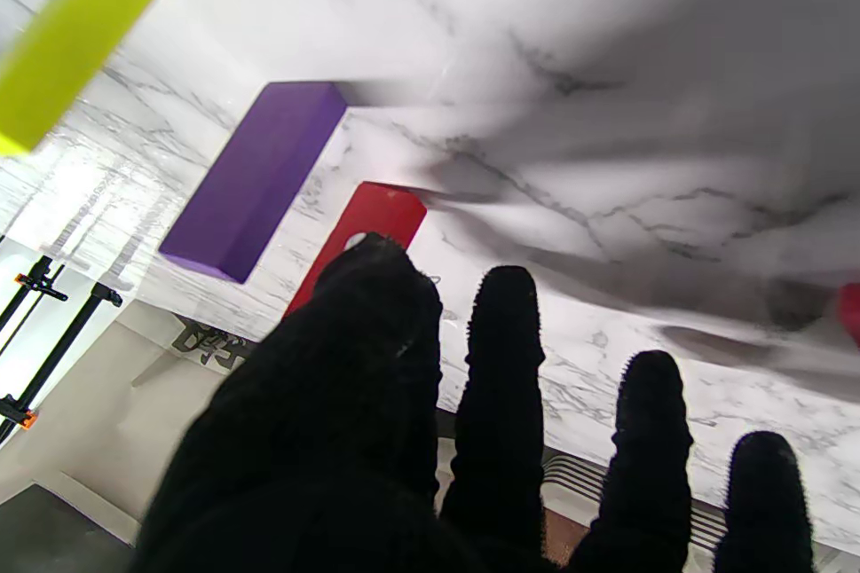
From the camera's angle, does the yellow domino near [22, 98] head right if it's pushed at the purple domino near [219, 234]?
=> Yes
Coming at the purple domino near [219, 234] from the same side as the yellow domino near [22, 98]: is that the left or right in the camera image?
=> Left
